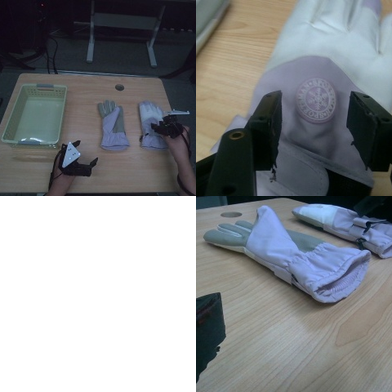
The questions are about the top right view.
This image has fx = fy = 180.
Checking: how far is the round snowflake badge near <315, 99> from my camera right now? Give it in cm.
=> 12.5cm
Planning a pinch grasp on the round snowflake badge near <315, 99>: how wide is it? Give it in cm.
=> 2.7cm
